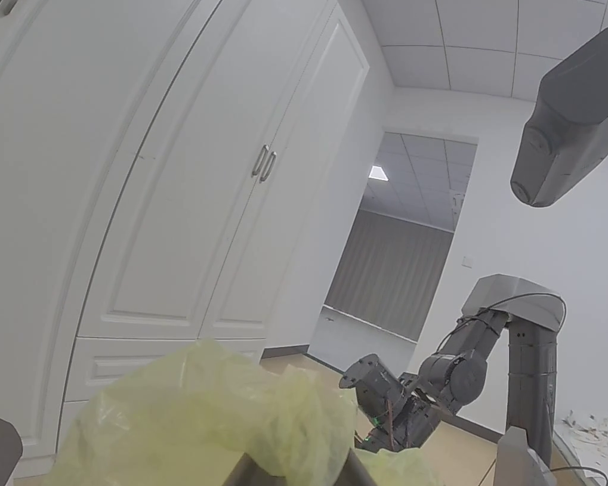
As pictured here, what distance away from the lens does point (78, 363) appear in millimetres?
605

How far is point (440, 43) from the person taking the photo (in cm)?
222.3

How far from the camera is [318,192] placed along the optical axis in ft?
4.17

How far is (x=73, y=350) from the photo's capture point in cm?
59.2

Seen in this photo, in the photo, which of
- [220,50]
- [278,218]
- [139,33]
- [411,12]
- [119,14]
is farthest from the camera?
[411,12]

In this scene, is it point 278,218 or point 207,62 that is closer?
point 207,62

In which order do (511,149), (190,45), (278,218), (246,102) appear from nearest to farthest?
(190,45), (246,102), (278,218), (511,149)

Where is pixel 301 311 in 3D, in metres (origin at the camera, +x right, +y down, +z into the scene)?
(-0.027, 0.611, 2.717)

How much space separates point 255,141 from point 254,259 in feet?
1.31

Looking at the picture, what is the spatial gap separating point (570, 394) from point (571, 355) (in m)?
0.30

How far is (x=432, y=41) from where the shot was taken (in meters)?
2.24

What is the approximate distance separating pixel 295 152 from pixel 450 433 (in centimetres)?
221.0

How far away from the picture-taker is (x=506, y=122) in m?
2.42

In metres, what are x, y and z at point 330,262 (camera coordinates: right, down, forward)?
(0.256, 0.181, 2.949)

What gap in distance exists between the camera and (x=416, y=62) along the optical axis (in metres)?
2.60

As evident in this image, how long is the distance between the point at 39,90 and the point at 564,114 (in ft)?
2.32

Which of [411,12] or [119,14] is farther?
[411,12]

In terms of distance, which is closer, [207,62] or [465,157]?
[207,62]

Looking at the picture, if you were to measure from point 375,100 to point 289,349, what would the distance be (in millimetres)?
2479

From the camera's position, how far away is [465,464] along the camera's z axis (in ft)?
4.81

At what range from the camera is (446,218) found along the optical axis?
18.078ft

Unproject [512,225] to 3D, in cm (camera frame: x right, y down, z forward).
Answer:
(170.3, -15.7, 224.9)

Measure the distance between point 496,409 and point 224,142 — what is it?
2591 mm
